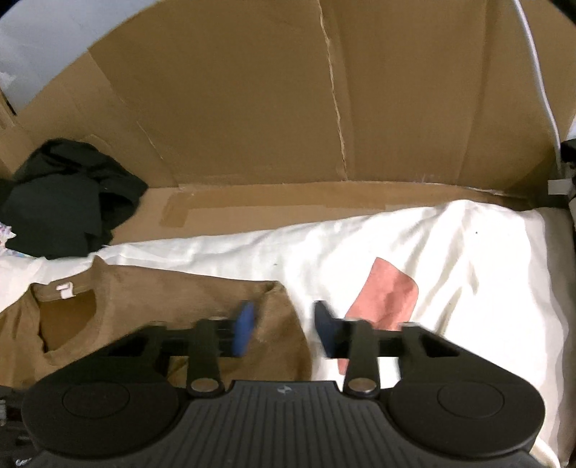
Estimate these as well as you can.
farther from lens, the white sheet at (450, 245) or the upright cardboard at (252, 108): the upright cardboard
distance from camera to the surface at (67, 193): 0.260 meters
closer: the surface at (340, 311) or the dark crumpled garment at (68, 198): the surface at (340, 311)
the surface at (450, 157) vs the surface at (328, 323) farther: the surface at (450, 157)
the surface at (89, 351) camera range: 0.189 meters
